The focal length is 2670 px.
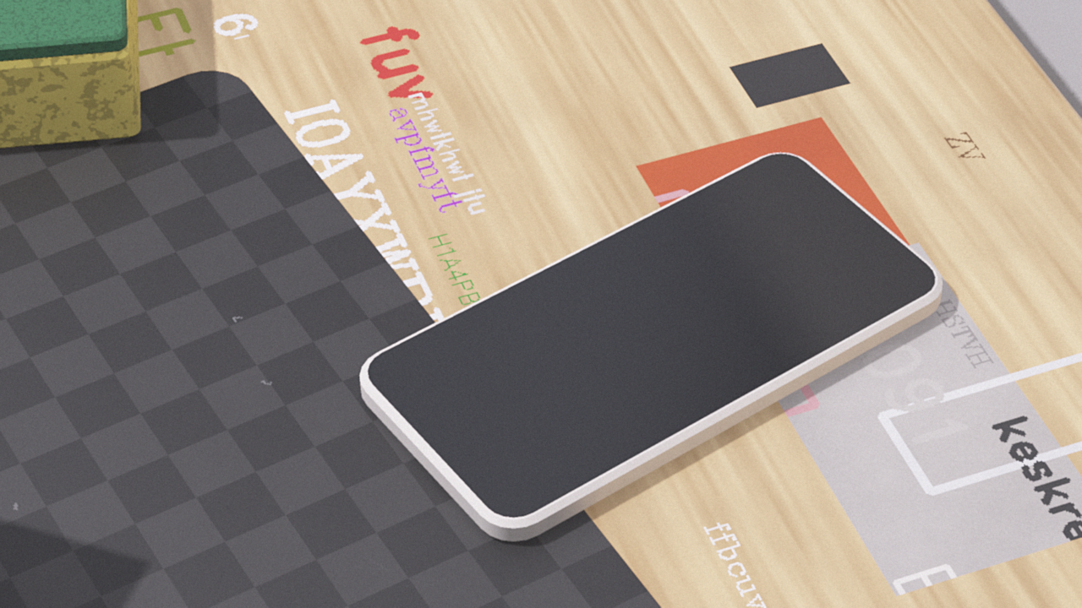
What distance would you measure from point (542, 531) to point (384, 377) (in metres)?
0.062

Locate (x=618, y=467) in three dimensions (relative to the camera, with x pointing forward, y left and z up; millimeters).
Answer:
(667, -19, -41)

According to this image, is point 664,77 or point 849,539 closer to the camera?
point 849,539

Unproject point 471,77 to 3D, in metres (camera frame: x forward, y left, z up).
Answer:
(0.786, 0.021, 0.067)

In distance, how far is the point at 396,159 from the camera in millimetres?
761

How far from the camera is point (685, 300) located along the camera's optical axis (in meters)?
0.708

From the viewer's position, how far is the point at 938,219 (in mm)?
741

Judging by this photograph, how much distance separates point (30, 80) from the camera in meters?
0.747

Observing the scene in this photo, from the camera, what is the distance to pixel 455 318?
0.704 meters

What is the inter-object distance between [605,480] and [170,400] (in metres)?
0.118

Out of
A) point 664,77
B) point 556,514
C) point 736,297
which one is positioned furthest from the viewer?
point 664,77

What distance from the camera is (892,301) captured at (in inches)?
27.82

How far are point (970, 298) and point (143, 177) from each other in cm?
23.4

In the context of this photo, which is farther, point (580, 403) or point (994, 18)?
point (994, 18)

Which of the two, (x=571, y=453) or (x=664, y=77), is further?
(x=664, y=77)

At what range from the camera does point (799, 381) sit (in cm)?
69.2

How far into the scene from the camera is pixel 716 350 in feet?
2.279

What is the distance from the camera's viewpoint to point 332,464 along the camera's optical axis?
2.228 feet

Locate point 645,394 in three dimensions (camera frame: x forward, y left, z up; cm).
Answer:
(68.4, -2.7, -2.3)

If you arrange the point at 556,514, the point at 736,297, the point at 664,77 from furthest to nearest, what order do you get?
the point at 664,77 > the point at 736,297 > the point at 556,514

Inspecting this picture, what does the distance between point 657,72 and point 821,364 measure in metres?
0.131

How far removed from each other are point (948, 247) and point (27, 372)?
0.823 feet

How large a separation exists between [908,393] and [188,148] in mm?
219
